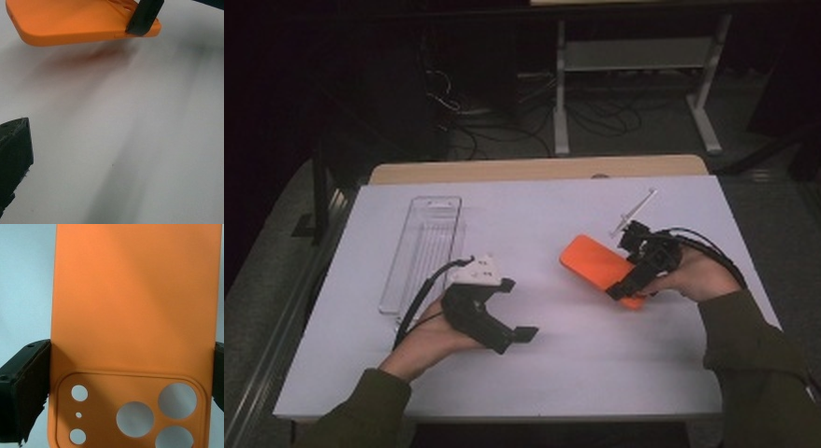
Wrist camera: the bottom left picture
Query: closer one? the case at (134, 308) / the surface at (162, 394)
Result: the case at (134, 308)
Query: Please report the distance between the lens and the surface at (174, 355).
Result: around 76 mm
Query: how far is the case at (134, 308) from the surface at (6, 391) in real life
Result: around 52 mm
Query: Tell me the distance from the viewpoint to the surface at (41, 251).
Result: around 170 mm
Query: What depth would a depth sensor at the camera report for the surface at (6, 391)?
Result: around 56 mm
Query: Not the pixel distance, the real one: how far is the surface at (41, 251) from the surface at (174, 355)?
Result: around 149 mm
